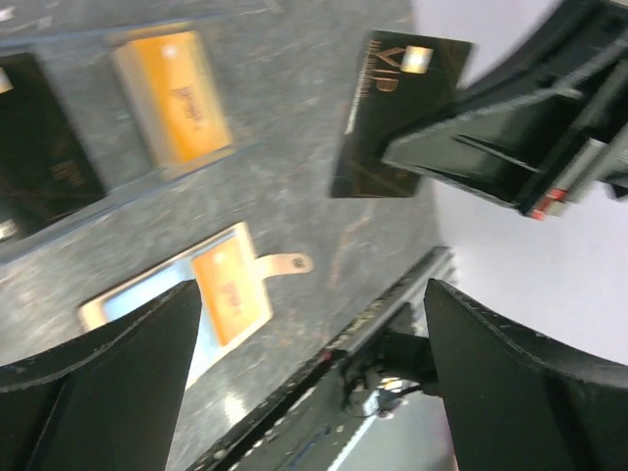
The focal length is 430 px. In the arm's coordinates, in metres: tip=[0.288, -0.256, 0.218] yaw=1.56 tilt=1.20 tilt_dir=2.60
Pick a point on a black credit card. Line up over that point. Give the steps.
Black credit card: pixel (410, 64)
Spot straight below the gripper: (64, 276)
Gap right in the image ≈ 0.053 m
Gap up in the image ≈ 0.097 m
Image right, in the arm's axes = (cos(yaw), sin(yaw)) = (cos(1.56), sin(1.56)) = (0.011, 1.000)
Image up, in the arm's axes = (-sin(yaw), cos(yaw)) = (-1.000, 0.011)
Move = gap right × image right + gap up × image up = 0.053 × (0.011, 1.000) + 0.097 × (-1.000, 0.011) = (-0.096, 0.054) m
New position = tip + move = (0.288, -0.256) + (-0.096, 0.054) = (0.192, -0.202) m
Distance to move = √((-0.096)² + 0.054²) = 0.110 m
Lined up already (within 0.02 m)? 0.110 ≥ 0.02, so no
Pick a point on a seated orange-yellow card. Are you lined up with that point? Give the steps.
Seated orange-yellow card: pixel (220, 262)
Spot straight below the gripper: (64, 276)
Gap right in the image ≈ 0.122 m
Gap up in the image ≈ 0.008 m
Image right, in the arm's axes = (cos(yaw), sin(yaw)) = (cos(1.56), sin(1.56)) = (0.011, 1.000)
Image up, in the arm's axes = (-sin(yaw), cos(yaw)) = (-1.000, 0.011)
Move = gap right × image right + gap up × image up = 0.122 × (0.011, 1.000) + 0.008 × (-1.000, 0.011) = (-0.007, 0.122) m
New position = tip + move = (0.288, -0.256) + (-0.007, 0.122) = (0.281, -0.134) m
Distance to move = √((-0.007)² + 0.122²) = 0.122 m
Lined up (within 0.02 m)? 0.122 ≥ 0.02, so no
